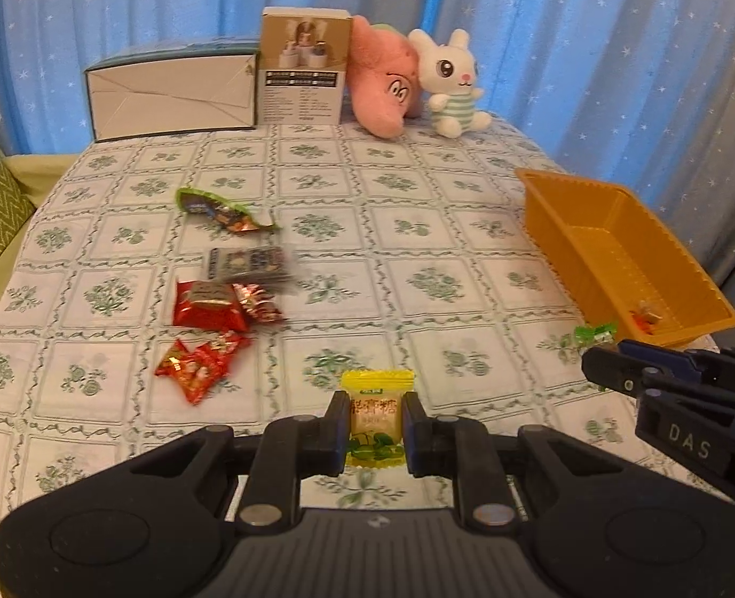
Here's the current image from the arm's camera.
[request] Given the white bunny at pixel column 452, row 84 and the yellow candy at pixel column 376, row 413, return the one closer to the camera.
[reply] yellow candy
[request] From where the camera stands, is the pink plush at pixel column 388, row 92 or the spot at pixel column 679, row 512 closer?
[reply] spot at pixel column 679, row 512
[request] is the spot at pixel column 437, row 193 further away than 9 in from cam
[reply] yes
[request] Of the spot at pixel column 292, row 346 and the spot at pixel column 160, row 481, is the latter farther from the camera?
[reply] no
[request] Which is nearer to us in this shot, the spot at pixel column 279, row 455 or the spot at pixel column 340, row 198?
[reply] spot at pixel column 279, row 455
